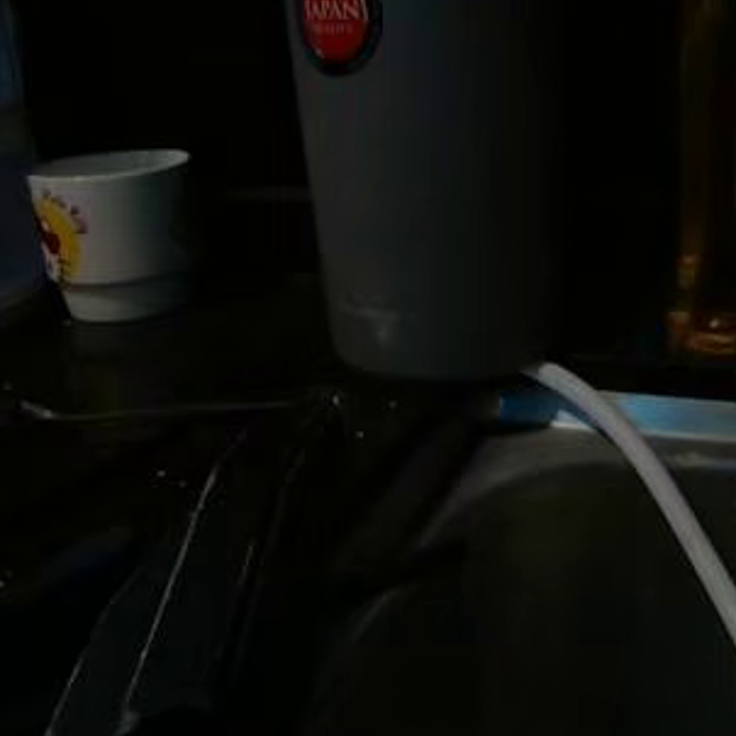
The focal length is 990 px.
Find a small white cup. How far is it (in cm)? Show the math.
Position in the image: (106, 208)
Edges: (42, 242), (180, 231)
Span in the image = sqrt((180 - 42)**2 + (242 - 231)**2) = 138 px
Actual span ~ 7.1 cm
Depth = focal length * actual span / span in the image = 990 * 7.1 / 138 = 50.9 cm
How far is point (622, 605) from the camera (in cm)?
41.8
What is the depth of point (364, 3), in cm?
38.6
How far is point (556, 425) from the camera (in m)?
0.446
